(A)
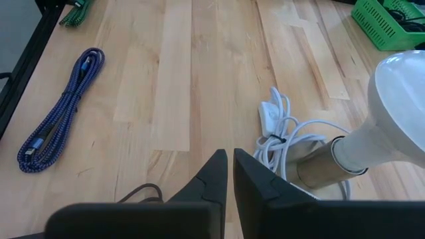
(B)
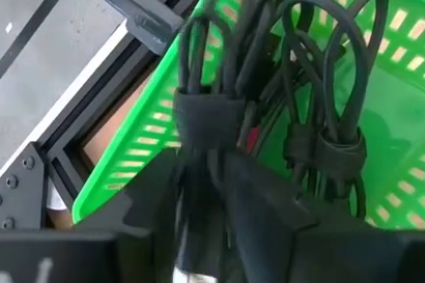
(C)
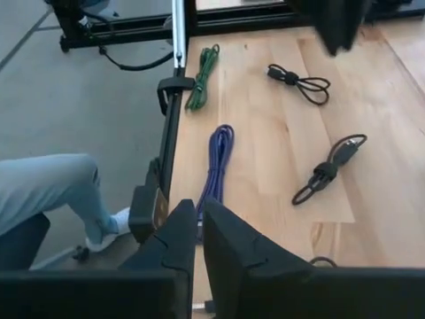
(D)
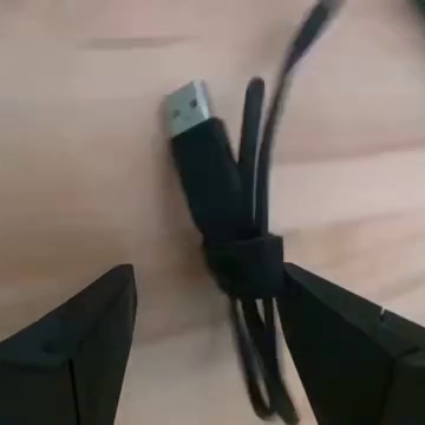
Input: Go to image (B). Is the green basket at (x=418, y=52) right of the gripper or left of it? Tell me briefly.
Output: Confirmed: right.
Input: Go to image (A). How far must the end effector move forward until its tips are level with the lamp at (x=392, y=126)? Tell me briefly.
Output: 0.8 inches in the pointing direction.
